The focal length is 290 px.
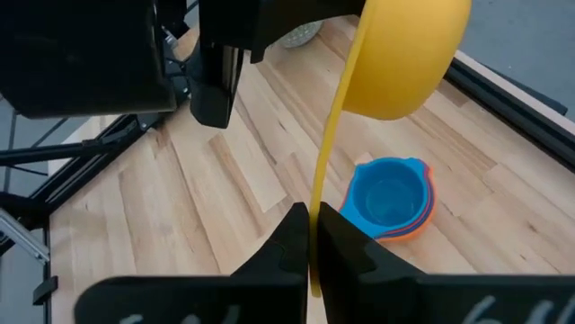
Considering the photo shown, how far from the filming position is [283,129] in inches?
17.51

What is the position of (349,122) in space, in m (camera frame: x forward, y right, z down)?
(0.403, 0.089, -0.056)

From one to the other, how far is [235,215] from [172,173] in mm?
163

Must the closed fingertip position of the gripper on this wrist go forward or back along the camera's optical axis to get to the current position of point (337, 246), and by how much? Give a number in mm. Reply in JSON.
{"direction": "back", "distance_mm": 37}

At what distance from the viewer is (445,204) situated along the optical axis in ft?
1.036

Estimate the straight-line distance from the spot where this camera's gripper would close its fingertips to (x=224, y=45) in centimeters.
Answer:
8.1

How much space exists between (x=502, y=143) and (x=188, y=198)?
432 mm

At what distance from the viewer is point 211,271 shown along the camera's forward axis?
40.3 centimetres

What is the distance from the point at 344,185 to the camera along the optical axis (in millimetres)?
372

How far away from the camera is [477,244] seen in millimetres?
291

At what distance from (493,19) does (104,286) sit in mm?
1746

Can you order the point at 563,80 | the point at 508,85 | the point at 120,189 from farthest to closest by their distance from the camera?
the point at 563,80 → the point at 120,189 → the point at 508,85

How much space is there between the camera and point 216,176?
46.3 cm

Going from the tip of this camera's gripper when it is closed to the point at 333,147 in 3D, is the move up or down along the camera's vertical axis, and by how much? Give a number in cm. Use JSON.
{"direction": "up", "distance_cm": 4.0}

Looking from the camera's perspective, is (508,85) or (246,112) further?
(246,112)

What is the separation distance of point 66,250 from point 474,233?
26.22 inches

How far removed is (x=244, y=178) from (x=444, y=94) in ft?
0.959

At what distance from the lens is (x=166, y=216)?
1.563ft

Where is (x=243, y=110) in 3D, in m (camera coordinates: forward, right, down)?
(0.494, -0.071, -0.090)

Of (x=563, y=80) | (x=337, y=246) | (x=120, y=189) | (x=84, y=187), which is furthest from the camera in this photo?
(x=563, y=80)

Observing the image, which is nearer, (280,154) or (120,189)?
(280,154)

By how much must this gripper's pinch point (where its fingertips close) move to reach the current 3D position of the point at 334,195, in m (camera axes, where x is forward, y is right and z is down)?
(0.262, 0.053, 0.023)

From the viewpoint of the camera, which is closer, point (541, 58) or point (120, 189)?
point (120, 189)

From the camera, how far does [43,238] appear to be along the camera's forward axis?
584 millimetres

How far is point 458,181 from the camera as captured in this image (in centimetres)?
31.9

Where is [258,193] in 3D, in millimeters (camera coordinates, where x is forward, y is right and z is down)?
(420, -38, 44)

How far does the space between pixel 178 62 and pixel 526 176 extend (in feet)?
1.849
